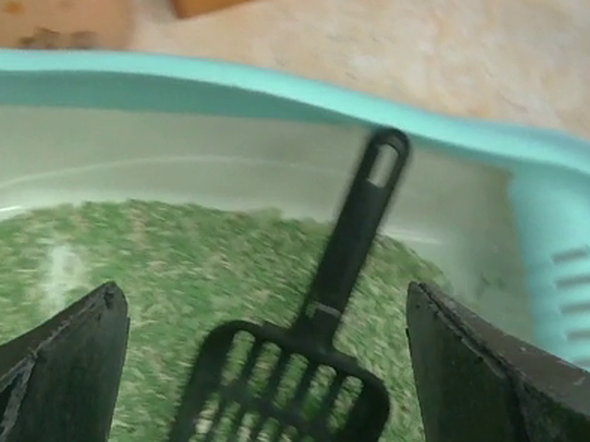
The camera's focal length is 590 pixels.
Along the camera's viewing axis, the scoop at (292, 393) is 31.7 centimeters out.
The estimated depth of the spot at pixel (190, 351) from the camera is 33.8 centimeters.
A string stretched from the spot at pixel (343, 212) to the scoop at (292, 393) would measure 10.7 centimeters.
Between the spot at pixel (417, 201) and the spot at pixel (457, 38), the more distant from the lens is the spot at pixel (457, 38).
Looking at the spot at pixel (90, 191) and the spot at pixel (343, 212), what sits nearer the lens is the spot at pixel (343, 212).
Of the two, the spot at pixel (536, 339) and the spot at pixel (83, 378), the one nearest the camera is the spot at pixel (83, 378).
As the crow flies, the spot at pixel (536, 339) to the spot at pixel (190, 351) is 18.5 centimeters.
